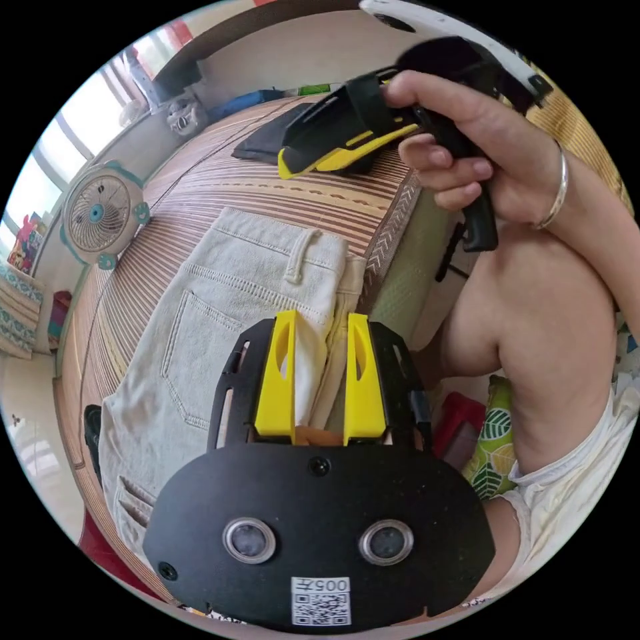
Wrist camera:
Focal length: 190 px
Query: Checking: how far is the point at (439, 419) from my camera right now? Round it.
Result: 71 cm
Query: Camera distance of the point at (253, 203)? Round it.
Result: 34 cm
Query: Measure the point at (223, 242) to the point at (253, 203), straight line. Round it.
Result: 14 cm
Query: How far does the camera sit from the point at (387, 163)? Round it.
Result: 31 cm
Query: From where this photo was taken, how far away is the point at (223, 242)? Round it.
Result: 28 cm
